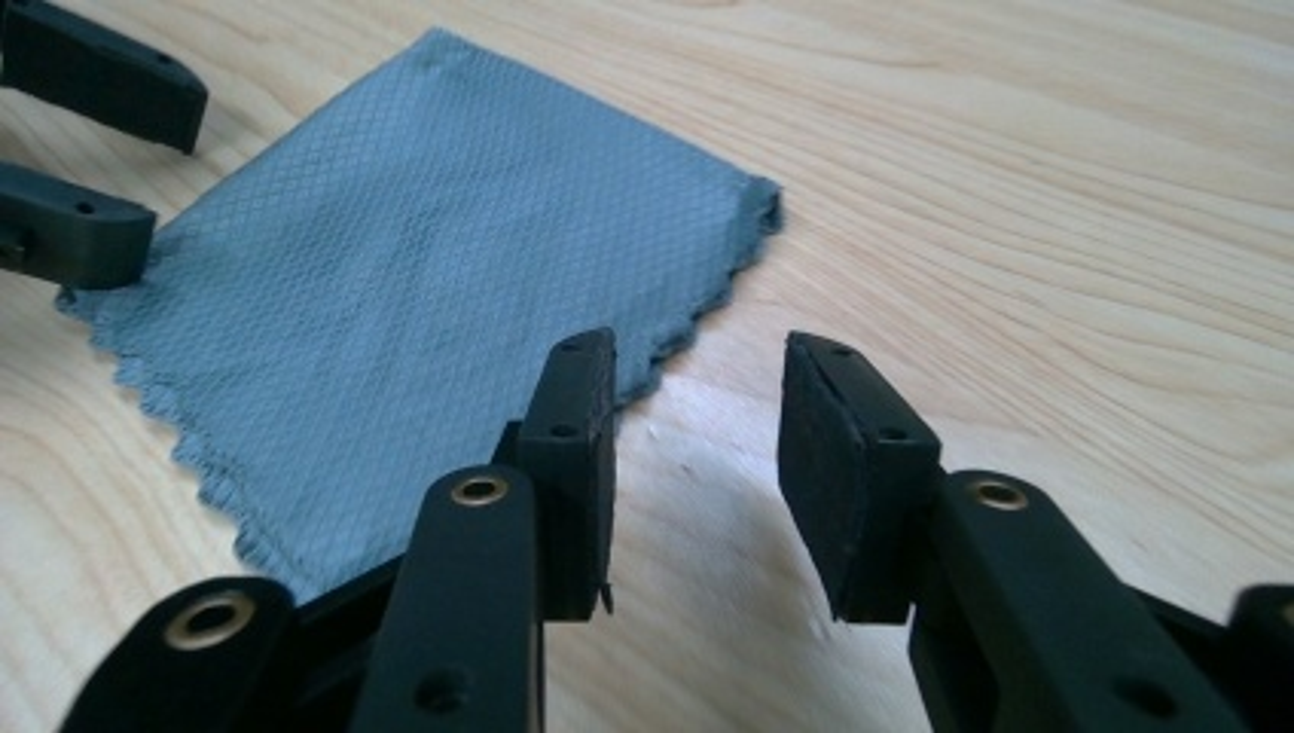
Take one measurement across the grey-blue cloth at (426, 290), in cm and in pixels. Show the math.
True span ≈ 12.8 cm
Endpoints: (187, 463), (650, 129)
Apparent span = sqrt((650 - 187)^2 + (463 - 129)^2) = 571 px
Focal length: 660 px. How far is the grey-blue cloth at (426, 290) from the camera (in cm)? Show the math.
Depth = focal length * true span / apparent span = 660 * 12.8 / 571 = 14.8 cm
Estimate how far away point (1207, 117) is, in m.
0.16
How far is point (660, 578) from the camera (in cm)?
11.4
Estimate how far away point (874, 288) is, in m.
0.14
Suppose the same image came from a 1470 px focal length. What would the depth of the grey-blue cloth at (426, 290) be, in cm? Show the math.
Depth = focal length * true span / apparent span = 1470 * 12.8 / 571 = 33.0 cm
